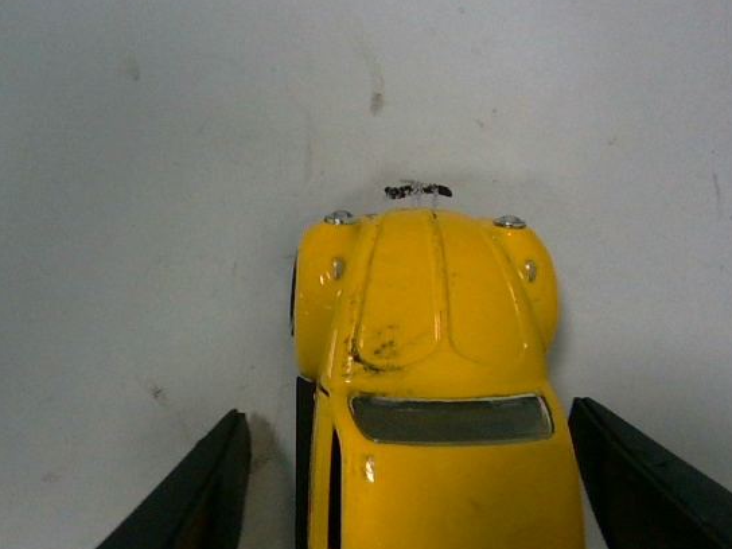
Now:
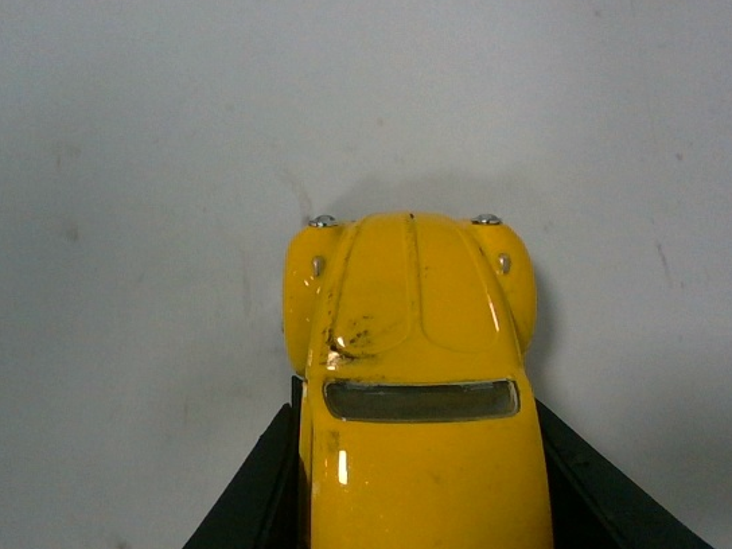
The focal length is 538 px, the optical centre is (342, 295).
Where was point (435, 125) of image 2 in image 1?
[503, 49]
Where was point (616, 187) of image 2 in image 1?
[663, 137]
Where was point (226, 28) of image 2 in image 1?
out of view
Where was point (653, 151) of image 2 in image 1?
[702, 108]
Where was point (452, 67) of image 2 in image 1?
out of view
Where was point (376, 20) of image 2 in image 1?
out of view
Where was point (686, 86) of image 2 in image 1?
out of view
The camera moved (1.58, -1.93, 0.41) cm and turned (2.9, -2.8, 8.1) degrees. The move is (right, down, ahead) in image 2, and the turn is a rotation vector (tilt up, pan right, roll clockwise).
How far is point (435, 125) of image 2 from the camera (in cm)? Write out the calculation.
Same point in image 1: (503, 49)
Lens distortion: small
Without the rotation = (503, 49) rotated by (-2.9, 2.8, -8.1) degrees = (494, 56)
Disparity in y = 56 - 125 = -69 px
Pixels from centre = 56 - 295 = -239 px
Depth = (focal length * move down - pixels from centre * move ahead) / disparity = (538 * (-1.93) - (-239) * 0.41) / (-69) = (-1038.34 - (-97.99)) / (-69) = -940.35 / (-69) = 13.6 cm
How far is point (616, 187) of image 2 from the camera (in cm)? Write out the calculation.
Same point in image 1: (663, 137)
Lens distortion: small
Without the rotation = (663, 137) rotated by (-2.9, 2.8, -8.1) degrees = (670, 116)
Disparity in y = 116 - 187 = -71 px
Pixels from centre = 116 - 295 = -179 px
Depth = (focal length * move down - pixels from centre * move ahead) / disparity = (538 * (-1.93) - (-179) * 0.41) / (-71) = (-1038.34 - (-73.39)) / (-71) = -964.95 / (-71) = 13.6 cm
